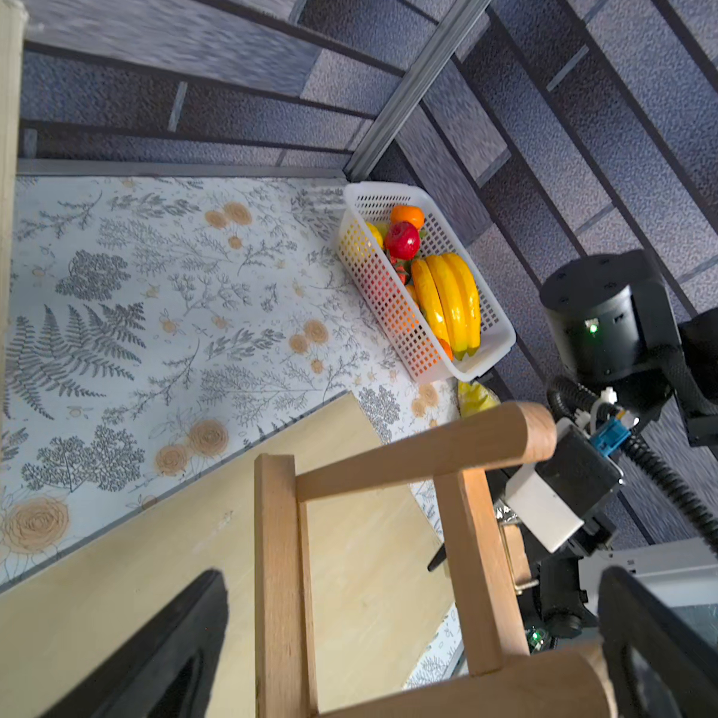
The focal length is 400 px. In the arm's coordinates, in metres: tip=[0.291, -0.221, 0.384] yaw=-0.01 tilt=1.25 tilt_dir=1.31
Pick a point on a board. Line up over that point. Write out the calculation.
Board: pixel (5, 662)
Going straight down, the gripper lands at: (132, 679)
Error right in the picture ≈ -0.083 m
Error up in the picture ≈ 0.006 m
Picture right, in the arm's axes = (cos(yaw), sin(yaw)) = (cos(-0.01), sin(-0.01)) = (1.000, -0.010)
Picture up, in the arm's axes = (-sin(yaw), cos(yaw)) = (0.010, 1.000)
Move = error right · picture right + error up · picture up = -0.083 · (1.000, -0.010) + 0.006 · (0.010, 1.000) = (-0.083, 0.007) m
Goal = tip + move = (0.291, -0.221) + (-0.083, 0.007) = (0.208, -0.214) m
Length of the move = √((-0.083)² + 0.007²) = 0.083 m
Lined up before the move (within 0.02 m)? 0.083 ≥ 0.02, so no
